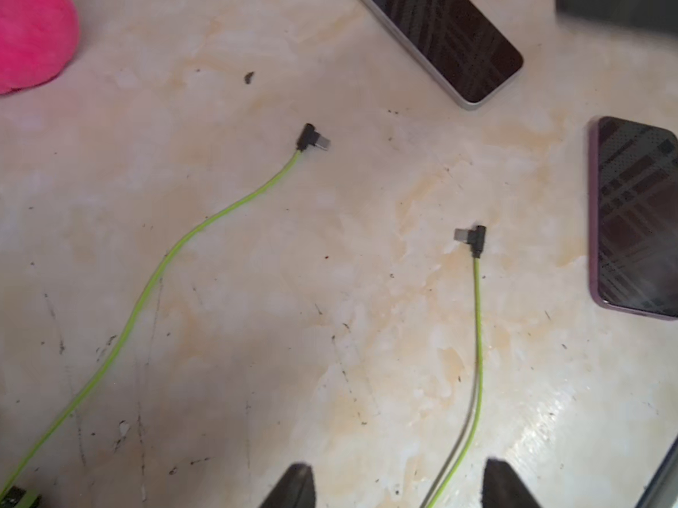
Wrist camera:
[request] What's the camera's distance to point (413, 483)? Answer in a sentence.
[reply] It's 0.217 m away.
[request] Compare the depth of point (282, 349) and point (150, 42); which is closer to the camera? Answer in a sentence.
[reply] Point (282, 349) is nearer.
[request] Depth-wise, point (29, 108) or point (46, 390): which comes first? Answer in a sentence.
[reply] Point (46, 390) is closer.
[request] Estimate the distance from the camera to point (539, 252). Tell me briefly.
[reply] 0.259 m or so.
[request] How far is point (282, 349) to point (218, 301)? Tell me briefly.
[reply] Looks like 0.050 m.
